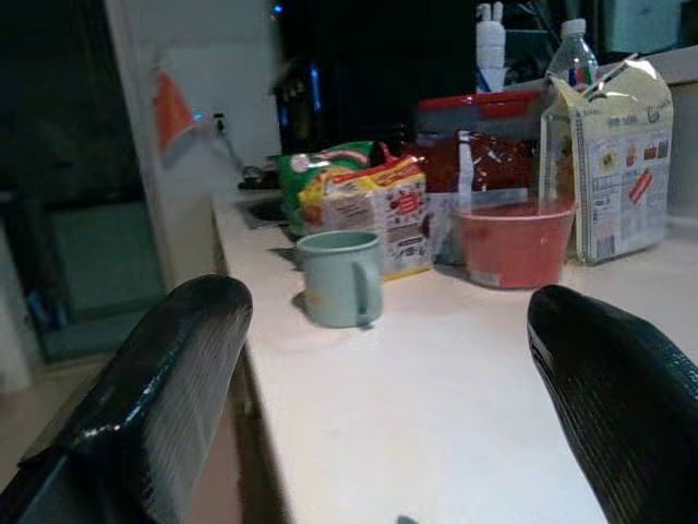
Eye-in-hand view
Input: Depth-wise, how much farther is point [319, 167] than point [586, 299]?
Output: Roughly 50.0 cm farther from the camera.
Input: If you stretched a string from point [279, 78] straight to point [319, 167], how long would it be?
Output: About 23.0 cm apart.
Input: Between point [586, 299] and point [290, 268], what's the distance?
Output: 57.1 cm
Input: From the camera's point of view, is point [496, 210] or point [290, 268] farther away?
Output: Farther: point [290, 268]
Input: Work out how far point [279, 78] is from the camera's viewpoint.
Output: Maybe 71.4 cm.
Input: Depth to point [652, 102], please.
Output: The camera is 51.4 cm from point [652, 102].
